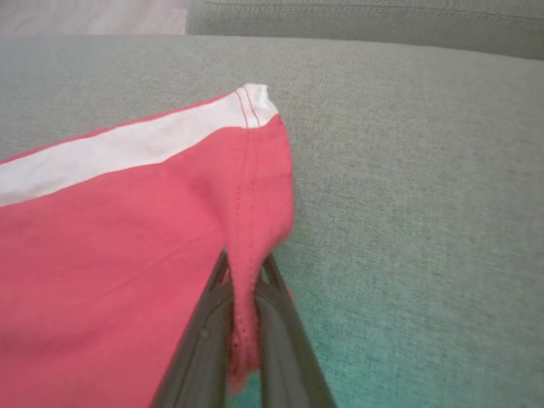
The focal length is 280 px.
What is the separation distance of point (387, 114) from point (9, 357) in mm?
236

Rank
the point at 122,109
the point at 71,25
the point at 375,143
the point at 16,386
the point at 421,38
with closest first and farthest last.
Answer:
1. the point at 16,386
2. the point at 375,143
3. the point at 122,109
4. the point at 421,38
5. the point at 71,25

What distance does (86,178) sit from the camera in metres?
0.155

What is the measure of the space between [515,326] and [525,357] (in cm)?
1.2

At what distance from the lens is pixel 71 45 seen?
0.275 meters

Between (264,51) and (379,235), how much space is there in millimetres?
180

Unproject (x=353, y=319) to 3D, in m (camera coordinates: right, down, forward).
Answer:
(0.035, 0.050, 0.122)

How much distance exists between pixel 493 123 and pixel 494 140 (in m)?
0.015

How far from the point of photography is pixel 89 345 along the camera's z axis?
0.102 meters

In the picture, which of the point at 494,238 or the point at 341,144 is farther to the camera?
the point at 341,144

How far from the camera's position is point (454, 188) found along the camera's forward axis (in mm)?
155

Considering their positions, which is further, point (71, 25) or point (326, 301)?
point (71, 25)

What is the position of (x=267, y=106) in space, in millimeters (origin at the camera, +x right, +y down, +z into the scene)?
(-3, -59, 176)

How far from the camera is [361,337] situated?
0.118 meters

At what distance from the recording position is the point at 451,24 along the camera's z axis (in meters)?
0.329

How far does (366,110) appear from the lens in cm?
18.8

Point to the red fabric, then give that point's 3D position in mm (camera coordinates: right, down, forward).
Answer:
[49, 255], at (-112, 26, 127)

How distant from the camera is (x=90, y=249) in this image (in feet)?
0.422
